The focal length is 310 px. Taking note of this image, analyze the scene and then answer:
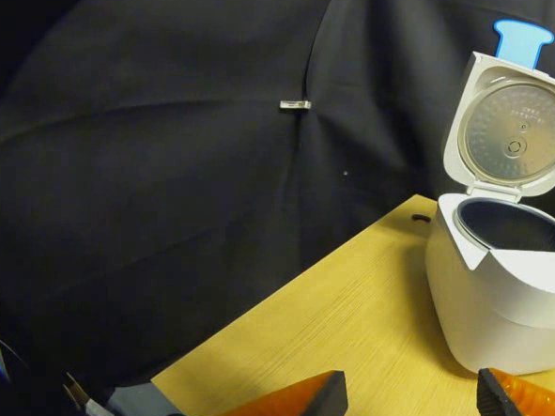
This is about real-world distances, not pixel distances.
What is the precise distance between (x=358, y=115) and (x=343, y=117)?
0.149 feet

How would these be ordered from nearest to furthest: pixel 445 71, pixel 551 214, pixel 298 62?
pixel 551 214 < pixel 445 71 < pixel 298 62

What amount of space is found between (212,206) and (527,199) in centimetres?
83.1

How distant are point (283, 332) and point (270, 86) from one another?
690 mm

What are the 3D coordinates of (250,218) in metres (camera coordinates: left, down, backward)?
(0.083, 0.033, -0.908)

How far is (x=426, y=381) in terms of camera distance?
10.02 inches

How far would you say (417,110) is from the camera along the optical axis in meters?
0.70

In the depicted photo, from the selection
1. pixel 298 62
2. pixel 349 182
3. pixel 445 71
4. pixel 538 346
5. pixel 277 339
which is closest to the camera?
pixel 538 346

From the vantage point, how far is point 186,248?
0.79m

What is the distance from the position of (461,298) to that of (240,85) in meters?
0.72

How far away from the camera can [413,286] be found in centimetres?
42.2

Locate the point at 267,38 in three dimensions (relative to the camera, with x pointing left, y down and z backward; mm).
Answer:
(85, -499, -687)

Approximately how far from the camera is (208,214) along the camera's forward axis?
0.81 meters

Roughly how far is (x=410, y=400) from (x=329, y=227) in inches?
29.11

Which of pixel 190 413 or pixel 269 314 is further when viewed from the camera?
pixel 269 314

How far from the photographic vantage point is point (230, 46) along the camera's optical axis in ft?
2.11

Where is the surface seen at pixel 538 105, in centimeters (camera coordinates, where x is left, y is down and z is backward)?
(-35.1, -19.3, -29.3)

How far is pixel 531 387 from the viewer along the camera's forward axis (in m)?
0.07

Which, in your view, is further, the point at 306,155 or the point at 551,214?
the point at 306,155

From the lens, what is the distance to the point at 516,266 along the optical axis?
0.18m

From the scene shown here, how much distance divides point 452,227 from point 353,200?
599 millimetres

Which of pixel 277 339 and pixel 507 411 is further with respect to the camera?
pixel 277 339

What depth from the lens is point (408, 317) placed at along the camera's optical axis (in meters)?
0.36
